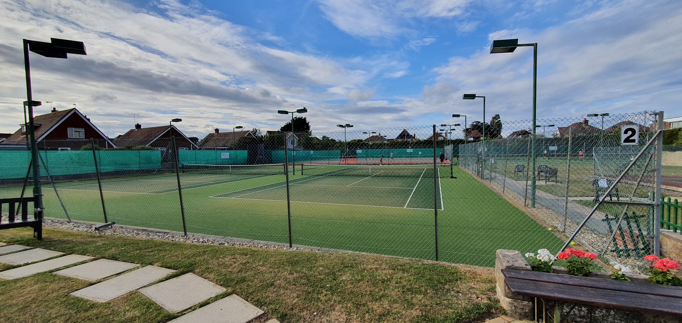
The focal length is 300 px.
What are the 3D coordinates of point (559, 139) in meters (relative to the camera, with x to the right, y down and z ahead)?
(7.72, -0.79, 10.68)

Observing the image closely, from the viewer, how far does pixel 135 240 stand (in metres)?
5.92

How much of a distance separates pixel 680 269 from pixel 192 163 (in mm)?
29724

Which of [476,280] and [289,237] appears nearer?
[476,280]

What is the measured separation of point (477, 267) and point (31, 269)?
6447 mm

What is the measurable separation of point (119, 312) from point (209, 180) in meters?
18.8

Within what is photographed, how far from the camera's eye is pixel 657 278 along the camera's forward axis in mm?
2910

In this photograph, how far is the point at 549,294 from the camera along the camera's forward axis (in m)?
2.66

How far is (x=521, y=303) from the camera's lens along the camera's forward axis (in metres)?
2.95

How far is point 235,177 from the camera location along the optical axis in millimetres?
23281

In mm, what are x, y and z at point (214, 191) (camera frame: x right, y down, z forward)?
(-6406, 1497, 15242)

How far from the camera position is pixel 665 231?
5.22 meters

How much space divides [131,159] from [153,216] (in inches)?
727

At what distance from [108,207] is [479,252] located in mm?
12443

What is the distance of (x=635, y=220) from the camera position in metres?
5.10

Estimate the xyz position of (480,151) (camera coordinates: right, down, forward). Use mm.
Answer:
(8540, -641, 18516)

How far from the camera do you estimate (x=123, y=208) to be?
10977 mm

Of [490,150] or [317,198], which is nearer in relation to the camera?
[317,198]

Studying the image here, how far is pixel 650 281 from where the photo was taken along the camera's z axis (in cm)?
295

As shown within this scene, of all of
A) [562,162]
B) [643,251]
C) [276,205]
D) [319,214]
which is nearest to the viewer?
[643,251]

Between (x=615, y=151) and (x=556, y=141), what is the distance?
5.31m

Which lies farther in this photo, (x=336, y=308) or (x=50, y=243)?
(x=50, y=243)

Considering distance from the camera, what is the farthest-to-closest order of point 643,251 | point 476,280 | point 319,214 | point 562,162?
point 562,162 → point 319,214 → point 643,251 → point 476,280
